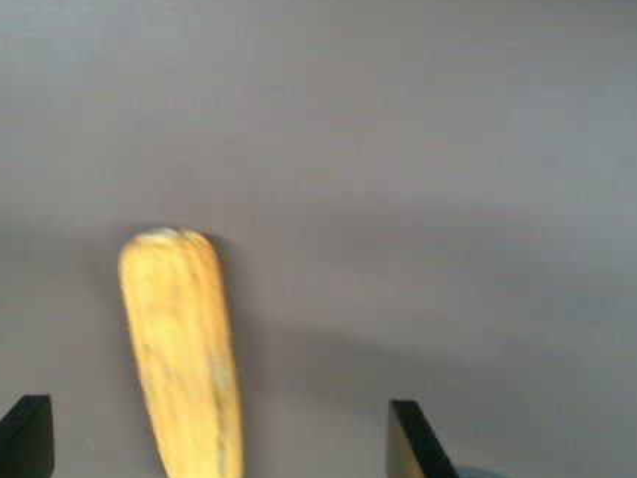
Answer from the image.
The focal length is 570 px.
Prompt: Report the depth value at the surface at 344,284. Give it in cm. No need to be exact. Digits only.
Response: 32

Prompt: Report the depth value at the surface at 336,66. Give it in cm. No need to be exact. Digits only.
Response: 29

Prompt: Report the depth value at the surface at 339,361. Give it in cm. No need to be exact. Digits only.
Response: 33

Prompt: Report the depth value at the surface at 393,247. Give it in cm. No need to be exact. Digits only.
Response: 32

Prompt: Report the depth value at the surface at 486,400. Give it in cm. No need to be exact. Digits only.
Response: 34

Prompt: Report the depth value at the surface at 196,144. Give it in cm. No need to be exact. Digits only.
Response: 30

